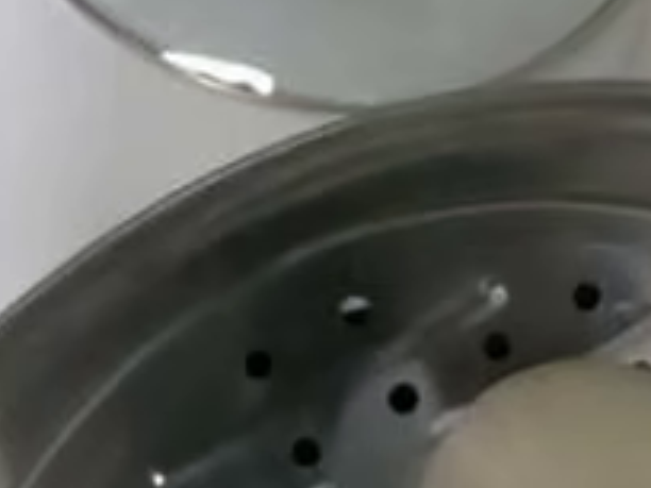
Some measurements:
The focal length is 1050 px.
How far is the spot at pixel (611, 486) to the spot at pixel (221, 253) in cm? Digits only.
9.1
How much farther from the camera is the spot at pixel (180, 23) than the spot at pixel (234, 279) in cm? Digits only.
17.9
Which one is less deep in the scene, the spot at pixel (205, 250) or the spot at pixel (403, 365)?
spot at pixel (205, 250)
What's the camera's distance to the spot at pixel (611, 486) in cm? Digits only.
20.7
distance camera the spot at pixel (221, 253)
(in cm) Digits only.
21.3
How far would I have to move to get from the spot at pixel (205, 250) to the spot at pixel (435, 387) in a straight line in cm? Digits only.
6.6
